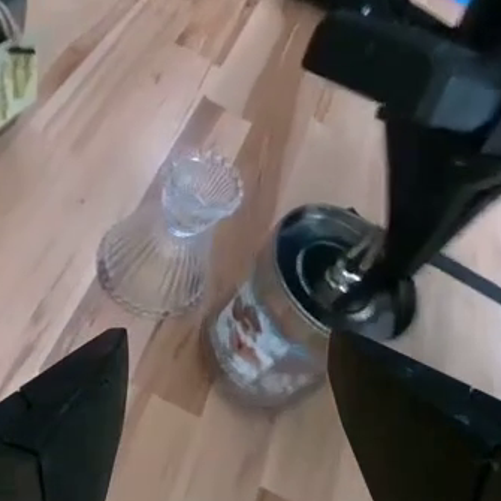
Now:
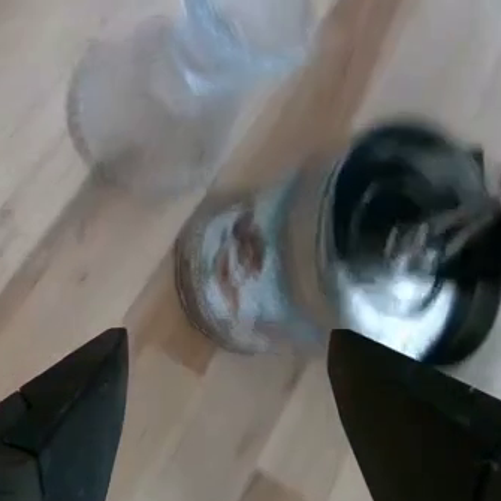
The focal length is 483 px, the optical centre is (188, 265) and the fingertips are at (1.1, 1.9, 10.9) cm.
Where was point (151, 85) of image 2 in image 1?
[155, 244]
